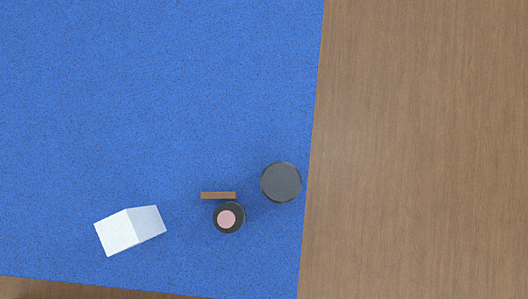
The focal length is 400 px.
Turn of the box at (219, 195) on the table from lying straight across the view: 1°
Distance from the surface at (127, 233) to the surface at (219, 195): 7.6 inches
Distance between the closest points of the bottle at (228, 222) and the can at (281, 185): 1.9 inches
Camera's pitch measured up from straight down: 6°
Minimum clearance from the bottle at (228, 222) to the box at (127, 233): 4.1 inches
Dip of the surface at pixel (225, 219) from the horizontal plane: 0°
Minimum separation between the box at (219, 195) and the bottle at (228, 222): 0.2 inches
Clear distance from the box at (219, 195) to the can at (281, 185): 1.9 inches
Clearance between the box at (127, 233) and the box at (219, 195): 3.6 inches
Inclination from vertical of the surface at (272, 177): 90°
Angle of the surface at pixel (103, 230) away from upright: 90°
